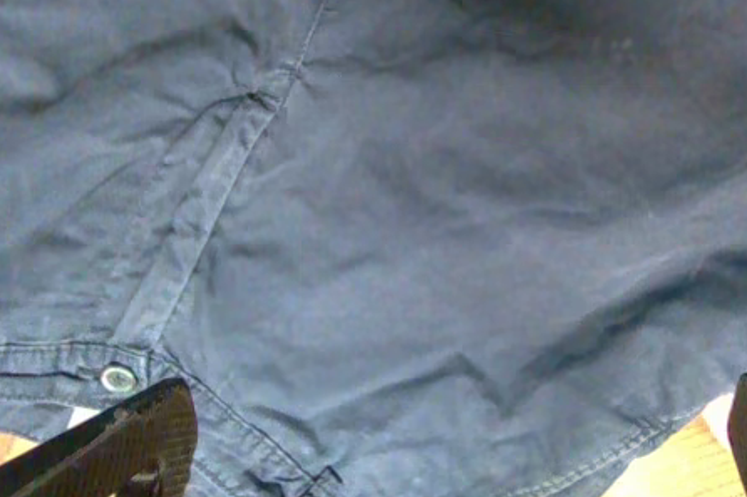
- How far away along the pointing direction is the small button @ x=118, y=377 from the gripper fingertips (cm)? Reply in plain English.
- The remaining forward travel before the fingers are even with the small button @ x=118, y=377 is 13.5 centimeters.
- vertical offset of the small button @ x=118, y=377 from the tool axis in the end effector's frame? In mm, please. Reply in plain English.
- For the arm to point straight at the small button @ x=118, y=377, its up/down shift in the gripper's frame is 107 millimeters down.
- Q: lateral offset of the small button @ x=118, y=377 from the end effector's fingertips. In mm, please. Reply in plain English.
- Seen from the wrist camera, the small button @ x=118, y=377 is offset from the fingertips by 166 millimeters to the left.
